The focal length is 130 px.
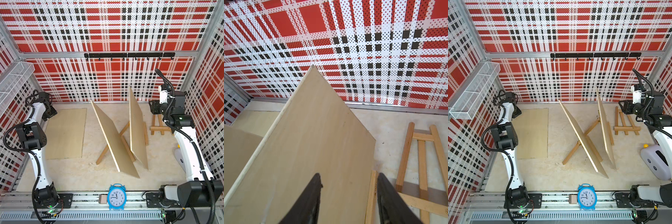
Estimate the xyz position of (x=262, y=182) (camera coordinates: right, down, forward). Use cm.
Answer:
(-8.8, 7.9, 16.2)

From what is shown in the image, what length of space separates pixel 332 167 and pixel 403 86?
417 mm

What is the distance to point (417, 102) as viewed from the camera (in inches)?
19.95

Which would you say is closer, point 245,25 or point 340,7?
point 340,7

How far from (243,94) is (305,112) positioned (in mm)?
833

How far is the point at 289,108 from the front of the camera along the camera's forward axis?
19.9cm

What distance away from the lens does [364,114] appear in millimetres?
548

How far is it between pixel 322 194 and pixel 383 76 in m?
0.431

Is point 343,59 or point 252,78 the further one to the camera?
point 252,78

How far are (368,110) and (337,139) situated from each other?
1.053 feet

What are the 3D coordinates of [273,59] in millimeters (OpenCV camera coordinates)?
(-276, -220, 586)

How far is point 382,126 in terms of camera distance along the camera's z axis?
493 mm

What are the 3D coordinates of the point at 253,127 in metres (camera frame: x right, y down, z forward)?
(-0.422, 0.075, 0.690)

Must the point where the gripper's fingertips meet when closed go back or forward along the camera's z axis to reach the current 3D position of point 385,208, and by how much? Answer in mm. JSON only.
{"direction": "back", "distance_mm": 19}

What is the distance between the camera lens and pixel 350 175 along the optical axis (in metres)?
0.290

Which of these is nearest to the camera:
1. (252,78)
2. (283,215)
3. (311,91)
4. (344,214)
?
(283,215)

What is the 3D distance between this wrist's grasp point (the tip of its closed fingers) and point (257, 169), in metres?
0.122

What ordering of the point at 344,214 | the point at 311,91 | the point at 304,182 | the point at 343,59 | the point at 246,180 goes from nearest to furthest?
the point at 246,180
the point at 304,182
the point at 311,91
the point at 344,214
the point at 343,59

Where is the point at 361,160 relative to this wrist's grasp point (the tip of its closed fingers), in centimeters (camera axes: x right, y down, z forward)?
(6.0, 7.1, 23.5)

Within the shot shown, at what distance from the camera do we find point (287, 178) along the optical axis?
0.184 meters

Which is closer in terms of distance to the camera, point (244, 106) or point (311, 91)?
point (311, 91)

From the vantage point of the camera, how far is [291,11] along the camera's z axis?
0.398 m

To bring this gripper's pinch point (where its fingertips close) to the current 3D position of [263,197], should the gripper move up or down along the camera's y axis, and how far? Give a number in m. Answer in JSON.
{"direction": "down", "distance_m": 0.046}

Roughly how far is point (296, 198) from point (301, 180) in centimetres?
2.1

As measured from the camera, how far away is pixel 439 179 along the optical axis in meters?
0.344

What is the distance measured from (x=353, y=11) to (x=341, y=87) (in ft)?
1.009

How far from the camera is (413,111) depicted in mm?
507
